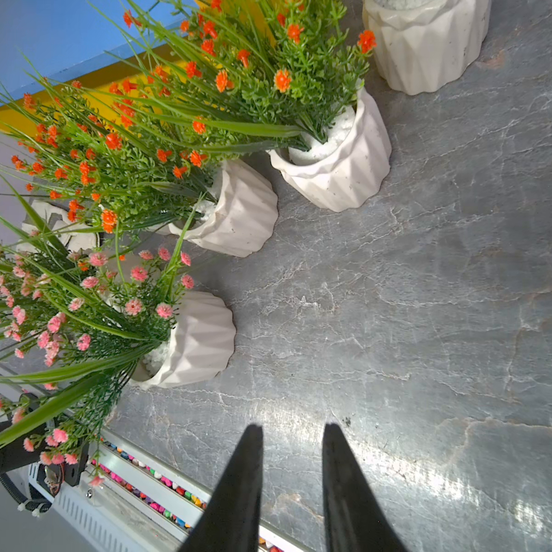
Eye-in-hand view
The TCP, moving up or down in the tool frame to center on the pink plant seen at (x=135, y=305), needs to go 24 mm down.
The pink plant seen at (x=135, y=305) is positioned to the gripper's left.
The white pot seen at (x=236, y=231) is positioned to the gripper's left.
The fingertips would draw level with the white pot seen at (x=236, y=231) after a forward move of 207 mm.
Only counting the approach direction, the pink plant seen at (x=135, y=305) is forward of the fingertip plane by 110 mm.
